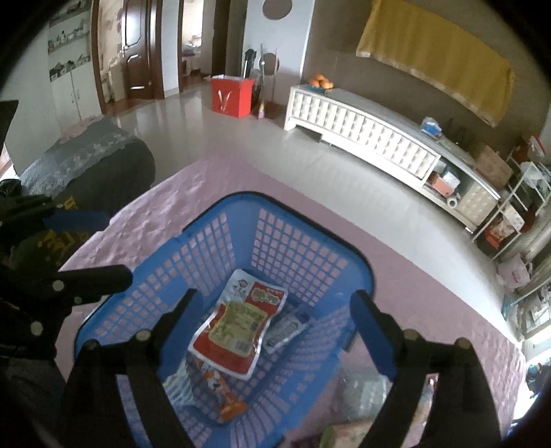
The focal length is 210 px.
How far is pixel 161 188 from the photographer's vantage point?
0.392 metres

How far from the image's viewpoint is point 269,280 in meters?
0.298

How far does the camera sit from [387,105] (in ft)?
3.971

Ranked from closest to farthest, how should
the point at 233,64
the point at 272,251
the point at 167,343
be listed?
the point at 167,343 < the point at 272,251 < the point at 233,64

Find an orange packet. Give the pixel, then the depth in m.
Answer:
[220,393], 0.178 m

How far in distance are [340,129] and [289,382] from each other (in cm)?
148.5

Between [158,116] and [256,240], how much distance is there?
2157 millimetres

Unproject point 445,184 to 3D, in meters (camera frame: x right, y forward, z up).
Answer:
(1.148, 1.051, 0.340)

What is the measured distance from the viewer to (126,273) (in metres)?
0.099

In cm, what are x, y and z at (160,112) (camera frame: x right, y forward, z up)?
(-122.2, 171.2, 128.6)

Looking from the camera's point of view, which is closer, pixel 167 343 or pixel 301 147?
pixel 167 343

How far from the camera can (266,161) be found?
4.080 ft

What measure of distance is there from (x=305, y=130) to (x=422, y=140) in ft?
3.046

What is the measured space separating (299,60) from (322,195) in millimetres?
1267

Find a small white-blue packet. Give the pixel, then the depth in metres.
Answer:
(288,327), 0.250 metres

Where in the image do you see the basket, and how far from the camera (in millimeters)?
[220,237], 235 millimeters

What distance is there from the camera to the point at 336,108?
119.7 centimetres

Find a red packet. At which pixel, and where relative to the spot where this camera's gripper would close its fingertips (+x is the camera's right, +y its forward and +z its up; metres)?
[238,327], offset (-0.046, 0.105, -0.075)

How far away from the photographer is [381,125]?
1097mm

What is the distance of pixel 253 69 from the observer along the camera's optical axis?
57.84 inches

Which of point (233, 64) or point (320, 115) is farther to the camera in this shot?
point (233, 64)
